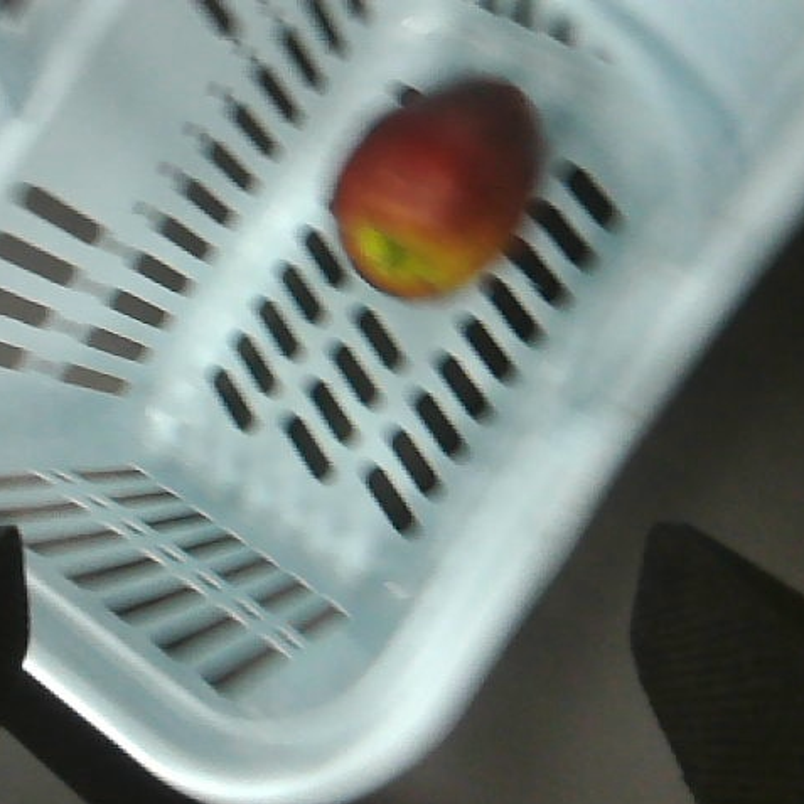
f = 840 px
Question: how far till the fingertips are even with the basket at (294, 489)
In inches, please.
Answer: 7.9

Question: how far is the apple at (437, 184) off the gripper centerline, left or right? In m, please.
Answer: right: 0.039

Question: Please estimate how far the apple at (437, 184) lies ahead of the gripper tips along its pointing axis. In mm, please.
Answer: 199

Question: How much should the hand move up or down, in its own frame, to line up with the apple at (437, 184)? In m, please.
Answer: up: 0.029

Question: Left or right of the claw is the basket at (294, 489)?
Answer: left

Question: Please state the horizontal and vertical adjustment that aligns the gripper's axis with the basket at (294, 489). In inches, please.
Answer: left: 0.5, down: 3.7

